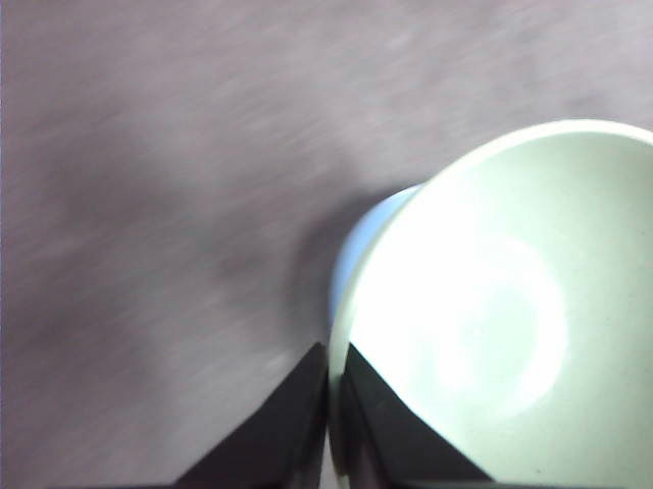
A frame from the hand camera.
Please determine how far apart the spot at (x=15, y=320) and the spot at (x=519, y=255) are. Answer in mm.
259 mm

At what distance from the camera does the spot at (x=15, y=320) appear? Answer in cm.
25.4 cm

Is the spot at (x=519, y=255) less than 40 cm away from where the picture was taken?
yes

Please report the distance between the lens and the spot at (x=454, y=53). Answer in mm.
455 mm

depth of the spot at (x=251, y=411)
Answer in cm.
27.9 cm

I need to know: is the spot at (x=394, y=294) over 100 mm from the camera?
yes

